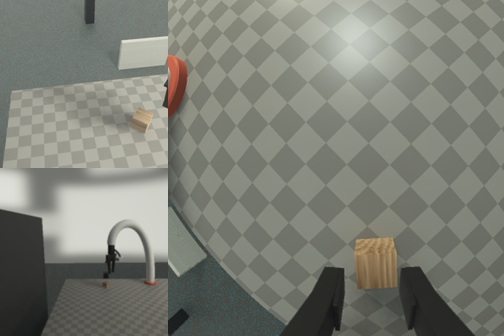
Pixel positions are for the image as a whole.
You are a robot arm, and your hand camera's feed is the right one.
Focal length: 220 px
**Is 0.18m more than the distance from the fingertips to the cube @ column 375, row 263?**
yes

